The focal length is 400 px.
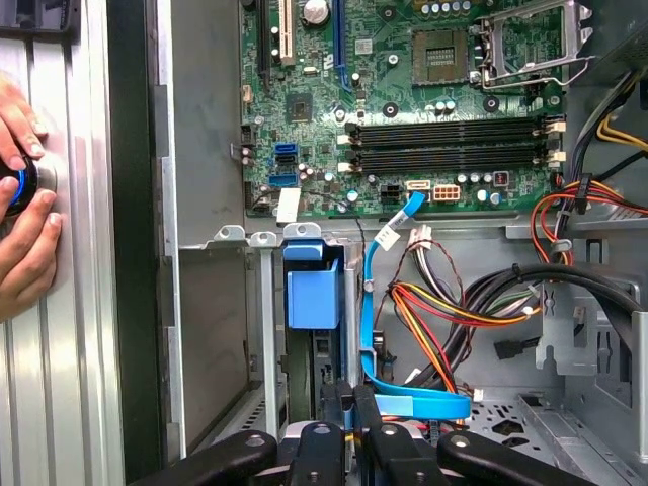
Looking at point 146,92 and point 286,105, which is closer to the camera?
point 146,92

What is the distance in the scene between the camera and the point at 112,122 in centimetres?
17.6

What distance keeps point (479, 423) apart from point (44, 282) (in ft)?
1.29

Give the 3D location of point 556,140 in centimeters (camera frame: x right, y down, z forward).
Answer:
(16.1, -7.5, 27.5)

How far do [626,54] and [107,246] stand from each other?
428 mm

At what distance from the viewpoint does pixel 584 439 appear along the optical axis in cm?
25.8

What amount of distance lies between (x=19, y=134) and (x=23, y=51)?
0.09 meters

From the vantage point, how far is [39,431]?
38.6 cm

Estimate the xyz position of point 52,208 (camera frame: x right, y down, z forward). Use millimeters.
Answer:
(-259, -38, 377)

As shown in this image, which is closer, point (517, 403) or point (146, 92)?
point (146, 92)

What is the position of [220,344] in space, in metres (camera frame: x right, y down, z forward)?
(-0.074, 0.069, 0.285)

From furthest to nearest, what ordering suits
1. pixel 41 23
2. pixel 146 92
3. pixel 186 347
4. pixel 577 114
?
pixel 41 23 → pixel 577 114 → pixel 186 347 → pixel 146 92

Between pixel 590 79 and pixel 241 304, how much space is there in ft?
1.04

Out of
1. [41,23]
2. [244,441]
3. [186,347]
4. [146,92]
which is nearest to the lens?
[244,441]

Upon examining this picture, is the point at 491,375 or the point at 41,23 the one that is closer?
the point at 491,375

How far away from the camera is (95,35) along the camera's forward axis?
14.32 inches

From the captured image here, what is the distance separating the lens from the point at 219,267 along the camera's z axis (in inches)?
11.38

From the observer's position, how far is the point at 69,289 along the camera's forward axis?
37.8 centimetres

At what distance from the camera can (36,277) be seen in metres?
0.37

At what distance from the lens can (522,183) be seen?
299 millimetres

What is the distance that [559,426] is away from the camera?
10.90 inches

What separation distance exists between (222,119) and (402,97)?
13.9 cm

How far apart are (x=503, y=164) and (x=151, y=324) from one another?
0.26 metres
